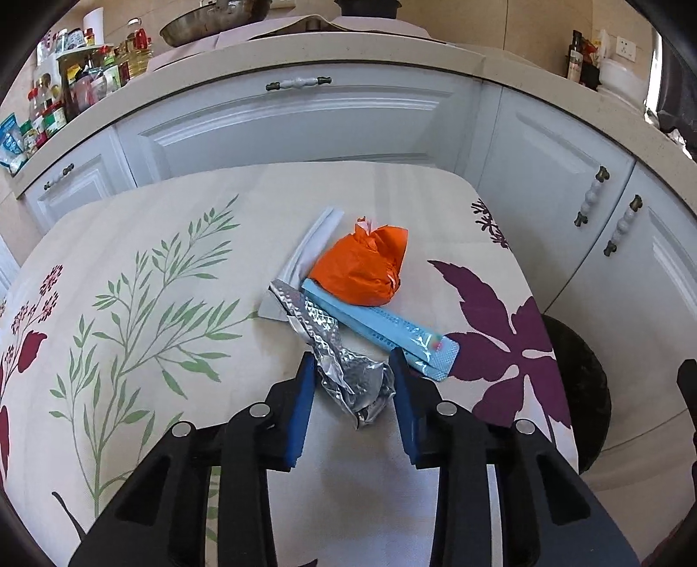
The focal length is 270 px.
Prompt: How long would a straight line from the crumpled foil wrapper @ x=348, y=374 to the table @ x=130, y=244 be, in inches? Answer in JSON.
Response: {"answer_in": 9.8}

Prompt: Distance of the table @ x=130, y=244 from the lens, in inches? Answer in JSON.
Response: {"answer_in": 7.7}

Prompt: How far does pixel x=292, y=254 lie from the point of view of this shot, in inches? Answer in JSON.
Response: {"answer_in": 7.0}

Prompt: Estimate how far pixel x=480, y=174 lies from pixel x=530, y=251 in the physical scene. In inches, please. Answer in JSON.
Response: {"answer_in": 9.3}

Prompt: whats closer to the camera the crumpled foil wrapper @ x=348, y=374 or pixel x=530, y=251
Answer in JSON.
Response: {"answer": "crumpled foil wrapper @ x=348, y=374"}

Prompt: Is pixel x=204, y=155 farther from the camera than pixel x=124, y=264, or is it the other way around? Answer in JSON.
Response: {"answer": "pixel x=204, y=155"}

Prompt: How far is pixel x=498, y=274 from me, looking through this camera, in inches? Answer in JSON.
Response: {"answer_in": 6.6}

